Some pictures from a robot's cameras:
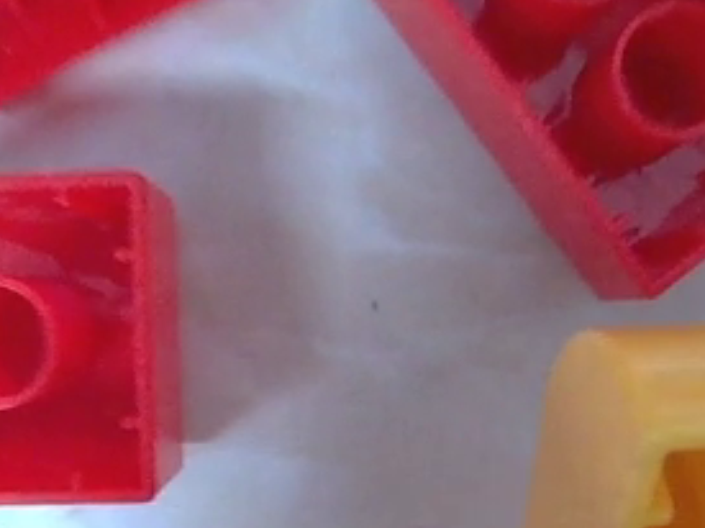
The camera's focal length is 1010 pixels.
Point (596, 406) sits 62 mm from the camera.
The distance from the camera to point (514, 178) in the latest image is 116 mm.
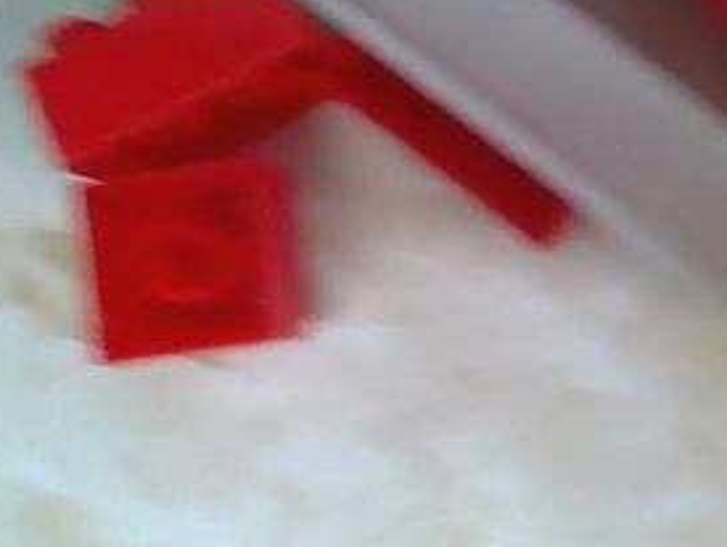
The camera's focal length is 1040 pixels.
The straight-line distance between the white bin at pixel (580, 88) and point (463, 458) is 76 mm.
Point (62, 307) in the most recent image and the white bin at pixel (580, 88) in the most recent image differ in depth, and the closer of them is the white bin at pixel (580, 88) in the most recent image.
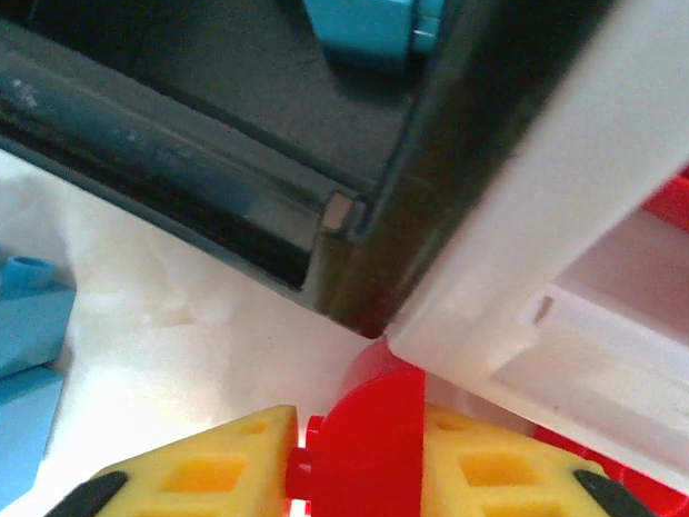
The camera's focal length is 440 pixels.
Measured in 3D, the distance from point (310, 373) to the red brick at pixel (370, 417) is 37 mm.
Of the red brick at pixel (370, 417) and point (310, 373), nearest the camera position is the red brick at pixel (370, 417).
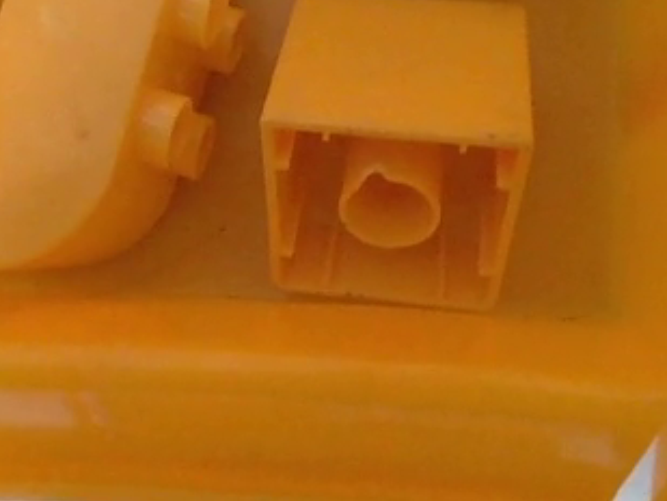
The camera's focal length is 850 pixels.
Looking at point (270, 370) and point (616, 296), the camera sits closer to point (270, 370).
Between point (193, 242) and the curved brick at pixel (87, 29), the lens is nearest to the curved brick at pixel (87, 29).
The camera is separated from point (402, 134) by 91 mm.
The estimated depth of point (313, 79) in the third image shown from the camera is 101 mm.
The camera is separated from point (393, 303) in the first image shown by 120 mm.
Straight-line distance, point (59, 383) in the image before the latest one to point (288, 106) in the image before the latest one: 88 mm.
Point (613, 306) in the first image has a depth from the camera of 121 mm.
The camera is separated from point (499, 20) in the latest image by 104 mm.
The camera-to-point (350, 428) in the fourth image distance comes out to 81 mm.
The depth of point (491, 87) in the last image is 95 mm.
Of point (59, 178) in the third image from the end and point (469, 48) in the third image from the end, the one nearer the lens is point (469, 48) in the third image from the end.
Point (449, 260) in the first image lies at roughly 121 mm from the camera.
